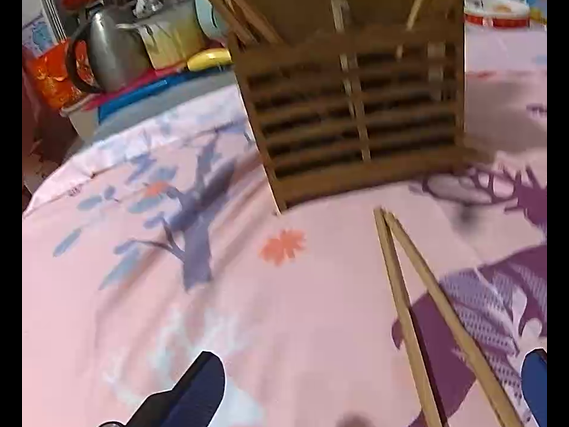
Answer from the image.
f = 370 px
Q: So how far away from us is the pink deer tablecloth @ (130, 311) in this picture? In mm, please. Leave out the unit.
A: 229
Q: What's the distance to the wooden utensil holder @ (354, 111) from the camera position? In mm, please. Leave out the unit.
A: 231
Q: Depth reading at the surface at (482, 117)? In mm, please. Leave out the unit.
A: 300
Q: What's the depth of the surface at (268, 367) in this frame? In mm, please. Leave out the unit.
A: 173
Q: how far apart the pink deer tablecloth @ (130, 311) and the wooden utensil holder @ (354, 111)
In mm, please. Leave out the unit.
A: 196
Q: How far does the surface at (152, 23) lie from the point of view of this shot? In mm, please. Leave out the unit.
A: 761
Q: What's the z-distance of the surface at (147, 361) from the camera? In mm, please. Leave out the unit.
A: 195
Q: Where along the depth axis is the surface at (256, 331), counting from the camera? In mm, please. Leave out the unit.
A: 192
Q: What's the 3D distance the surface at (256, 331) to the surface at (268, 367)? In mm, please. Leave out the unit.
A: 23
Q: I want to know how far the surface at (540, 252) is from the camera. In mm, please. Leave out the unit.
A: 174
